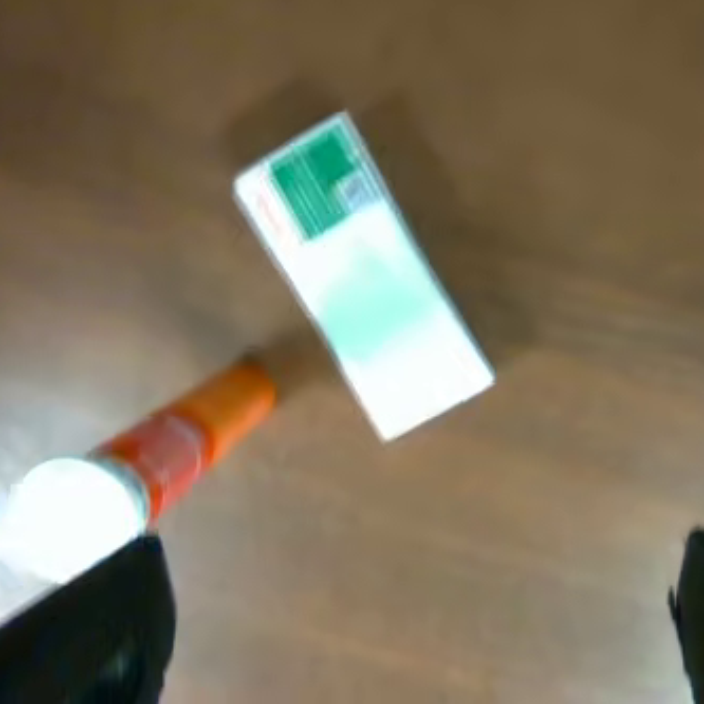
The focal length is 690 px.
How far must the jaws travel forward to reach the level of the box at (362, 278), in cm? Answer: 18.4
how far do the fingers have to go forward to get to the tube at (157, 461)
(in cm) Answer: 9.8
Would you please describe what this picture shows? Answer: A slightly blurry view from above of a white and green box and an orange tube-shaped item with a bright white end on a brown surface, with dark gripper fingers at the lower corners.
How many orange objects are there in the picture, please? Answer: One
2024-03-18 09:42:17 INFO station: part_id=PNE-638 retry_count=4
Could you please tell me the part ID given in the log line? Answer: PNE-638
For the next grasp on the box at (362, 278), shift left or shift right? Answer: left
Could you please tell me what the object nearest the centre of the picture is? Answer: A white and green box
